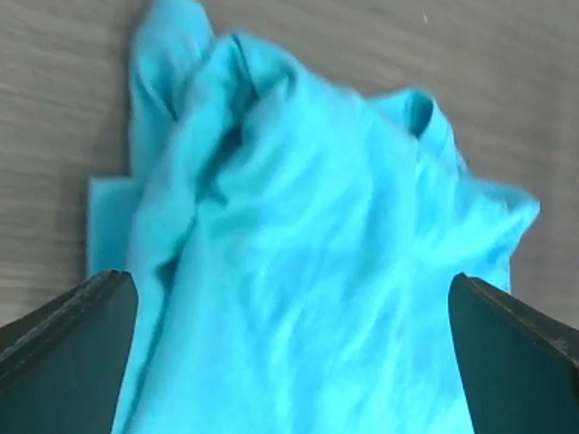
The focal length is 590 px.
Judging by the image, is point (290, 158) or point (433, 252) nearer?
point (290, 158)

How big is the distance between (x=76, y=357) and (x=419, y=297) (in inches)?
7.64

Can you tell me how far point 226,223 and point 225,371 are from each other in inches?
2.15

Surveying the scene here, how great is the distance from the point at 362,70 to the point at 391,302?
0.119 meters

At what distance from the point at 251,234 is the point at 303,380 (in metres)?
0.062

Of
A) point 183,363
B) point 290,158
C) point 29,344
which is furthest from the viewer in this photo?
point 290,158

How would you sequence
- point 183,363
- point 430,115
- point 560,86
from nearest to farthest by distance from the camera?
point 183,363 → point 430,115 → point 560,86

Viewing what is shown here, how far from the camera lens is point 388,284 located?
0.254 metres

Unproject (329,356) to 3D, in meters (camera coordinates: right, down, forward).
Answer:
(0.016, 0.057, 0.241)

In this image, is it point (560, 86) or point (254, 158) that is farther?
point (560, 86)

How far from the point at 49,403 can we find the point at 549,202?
0.362 metres

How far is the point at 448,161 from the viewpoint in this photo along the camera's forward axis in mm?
314

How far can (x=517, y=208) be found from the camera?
11.74 inches

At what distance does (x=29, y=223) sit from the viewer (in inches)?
8.55

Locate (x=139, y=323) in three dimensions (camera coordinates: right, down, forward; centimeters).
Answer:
(-5.0, 3.6, 20.0)

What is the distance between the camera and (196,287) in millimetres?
217

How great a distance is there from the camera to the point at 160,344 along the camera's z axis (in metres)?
0.205

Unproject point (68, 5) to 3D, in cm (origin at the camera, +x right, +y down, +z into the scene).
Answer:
(-8.2, -7.9, 22.1)

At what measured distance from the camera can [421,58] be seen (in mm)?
319

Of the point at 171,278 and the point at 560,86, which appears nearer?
the point at 171,278

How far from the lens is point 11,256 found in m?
0.214

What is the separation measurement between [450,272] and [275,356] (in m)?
0.105

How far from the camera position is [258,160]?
0.224 metres
